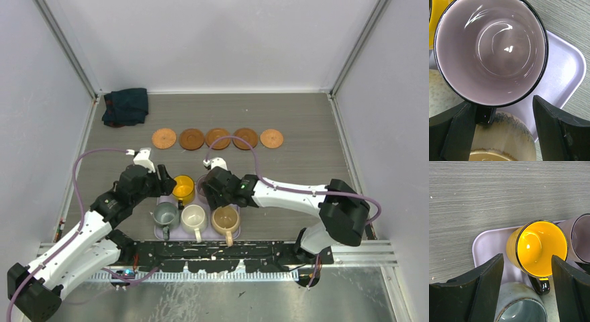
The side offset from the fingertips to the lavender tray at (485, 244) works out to 8.0 cm to the left.
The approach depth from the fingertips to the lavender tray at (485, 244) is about 7.0 cm.
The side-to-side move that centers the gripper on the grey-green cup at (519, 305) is 1.6 cm to the left.
